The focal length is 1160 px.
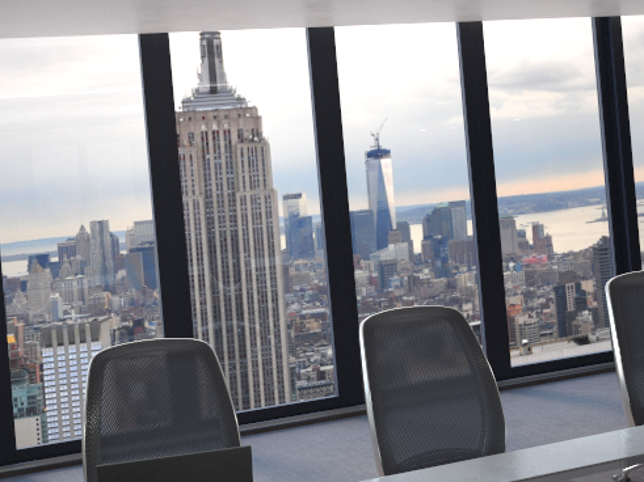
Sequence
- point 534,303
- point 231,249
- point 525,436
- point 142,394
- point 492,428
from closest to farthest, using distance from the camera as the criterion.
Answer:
point 142,394 < point 492,428 < point 525,436 < point 231,249 < point 534,303

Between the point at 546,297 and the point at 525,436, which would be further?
the point at 546,297

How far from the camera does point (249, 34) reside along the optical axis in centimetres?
743

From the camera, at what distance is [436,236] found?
804cm

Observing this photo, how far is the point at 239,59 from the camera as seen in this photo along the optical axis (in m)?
7.41

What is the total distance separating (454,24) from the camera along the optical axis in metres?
8.06

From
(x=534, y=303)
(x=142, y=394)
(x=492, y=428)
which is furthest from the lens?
(x=534, y=303)

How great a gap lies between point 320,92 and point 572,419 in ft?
8.49

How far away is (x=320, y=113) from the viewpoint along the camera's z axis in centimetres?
764

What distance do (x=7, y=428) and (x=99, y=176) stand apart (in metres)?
1.59

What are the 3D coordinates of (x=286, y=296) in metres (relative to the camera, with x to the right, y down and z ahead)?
(-0.23, 0.36, 7.59)

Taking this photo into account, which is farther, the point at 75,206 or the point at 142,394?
the point at 75,206

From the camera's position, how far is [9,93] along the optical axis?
6.80 metres

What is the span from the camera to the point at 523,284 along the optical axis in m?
8.35

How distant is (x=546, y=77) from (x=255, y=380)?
3028 mm

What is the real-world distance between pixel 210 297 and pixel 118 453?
3860 mm

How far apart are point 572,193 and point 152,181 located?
315 cm

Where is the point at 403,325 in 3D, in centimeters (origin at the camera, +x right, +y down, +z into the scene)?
(27, 28, 393)

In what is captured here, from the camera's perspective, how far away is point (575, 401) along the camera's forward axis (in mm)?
7689

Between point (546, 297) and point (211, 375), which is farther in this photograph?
point (546, 297)

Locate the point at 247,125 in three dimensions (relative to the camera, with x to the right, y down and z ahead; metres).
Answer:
(-0.48, -0.75, 7.44)

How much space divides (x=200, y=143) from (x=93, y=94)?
2.44ft

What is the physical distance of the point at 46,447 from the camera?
6.96 m
